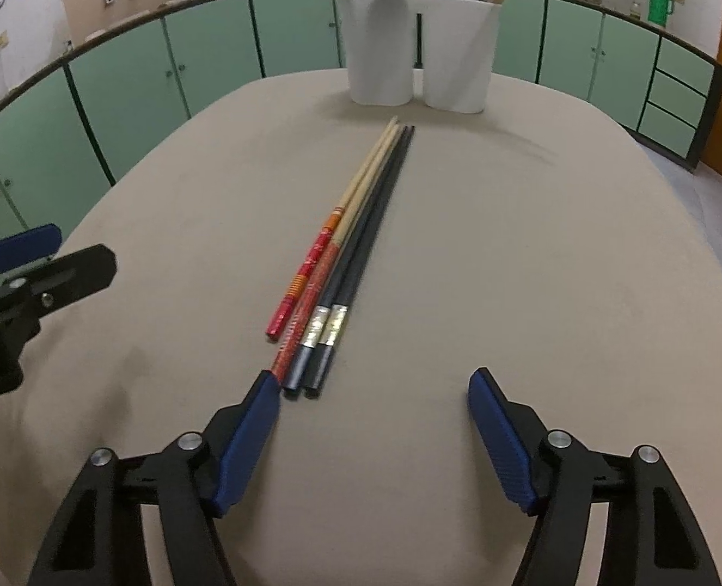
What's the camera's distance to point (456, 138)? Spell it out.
twenty-five centimetres

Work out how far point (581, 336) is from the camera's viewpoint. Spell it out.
thirteen centimetres

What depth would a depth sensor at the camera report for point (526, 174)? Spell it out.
twenty-one centimetres

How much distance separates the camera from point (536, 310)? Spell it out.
fourteen centimetres

